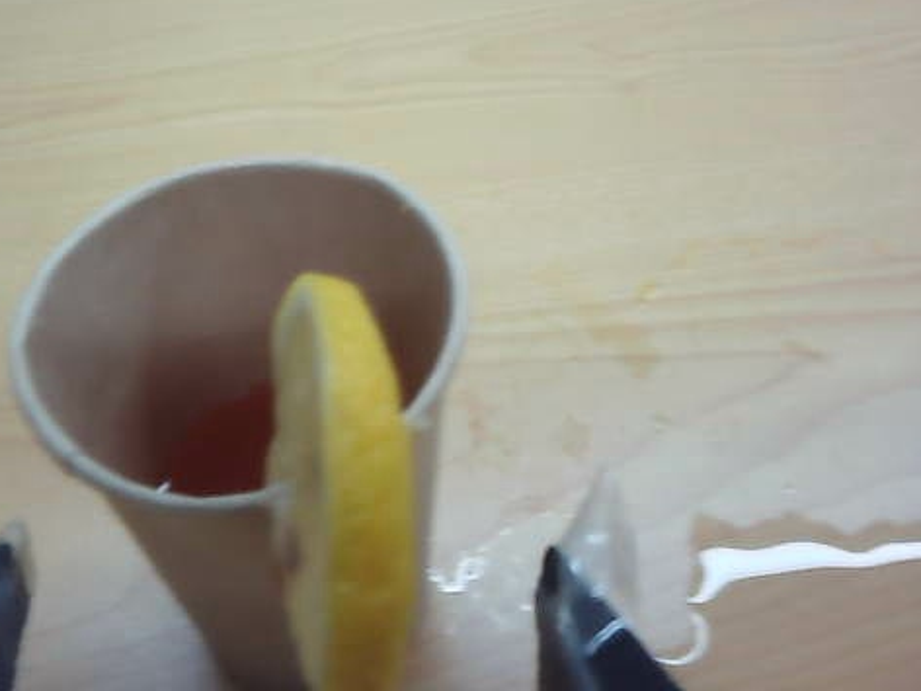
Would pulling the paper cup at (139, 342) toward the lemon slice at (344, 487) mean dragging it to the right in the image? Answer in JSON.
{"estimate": "yes"}
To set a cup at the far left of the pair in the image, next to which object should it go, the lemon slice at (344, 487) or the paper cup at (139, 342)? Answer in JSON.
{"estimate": "the paper cup"}
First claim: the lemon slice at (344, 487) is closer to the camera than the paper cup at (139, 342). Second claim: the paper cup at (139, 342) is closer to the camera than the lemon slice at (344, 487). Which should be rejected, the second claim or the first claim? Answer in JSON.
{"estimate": "the second claim"}
